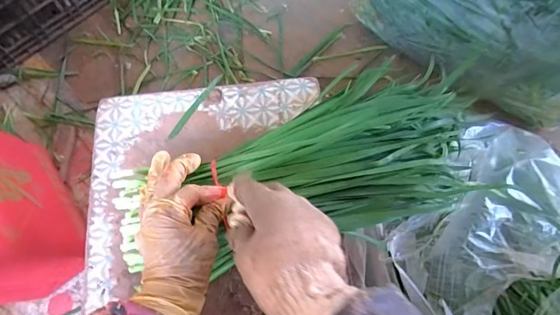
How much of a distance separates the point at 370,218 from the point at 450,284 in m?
0.207

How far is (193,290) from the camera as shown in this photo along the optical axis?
0.309 meters

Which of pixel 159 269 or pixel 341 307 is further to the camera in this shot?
pixel 159 269

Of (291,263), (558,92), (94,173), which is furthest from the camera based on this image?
(558,92)

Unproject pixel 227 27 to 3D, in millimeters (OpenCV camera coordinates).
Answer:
(-123, -305, 858)

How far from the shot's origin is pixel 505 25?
55.6 cm

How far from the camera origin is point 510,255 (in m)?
0.554

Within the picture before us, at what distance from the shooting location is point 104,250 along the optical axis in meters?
0.451

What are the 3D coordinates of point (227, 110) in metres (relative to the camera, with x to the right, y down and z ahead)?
(-0.073, -0.065, 0.510)

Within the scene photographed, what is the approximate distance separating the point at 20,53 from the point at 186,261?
2.575 feet

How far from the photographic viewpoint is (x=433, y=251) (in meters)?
0.584

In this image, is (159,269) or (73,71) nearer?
(159,269)

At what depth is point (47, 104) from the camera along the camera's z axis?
0.797 meters

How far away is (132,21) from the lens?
86.1 cm

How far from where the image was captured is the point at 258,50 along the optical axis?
0.842 meters

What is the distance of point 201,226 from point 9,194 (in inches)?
16.22

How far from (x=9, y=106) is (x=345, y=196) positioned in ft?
2.544

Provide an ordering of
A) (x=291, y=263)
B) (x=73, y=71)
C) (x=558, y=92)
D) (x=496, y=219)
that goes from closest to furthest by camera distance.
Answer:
1. (x=291, y=263)
2. (x=496, y=219)
3. (x=558, y=92)
4. (x=73, y=71)

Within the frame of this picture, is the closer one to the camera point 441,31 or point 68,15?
point 441,31

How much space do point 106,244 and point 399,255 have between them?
1.373ft

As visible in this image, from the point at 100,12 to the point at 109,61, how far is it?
13.8 cm

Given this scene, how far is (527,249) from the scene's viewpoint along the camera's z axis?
54.4 centimetres

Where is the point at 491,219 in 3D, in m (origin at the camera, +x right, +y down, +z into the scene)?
(0.319, 0.094, 0.552)
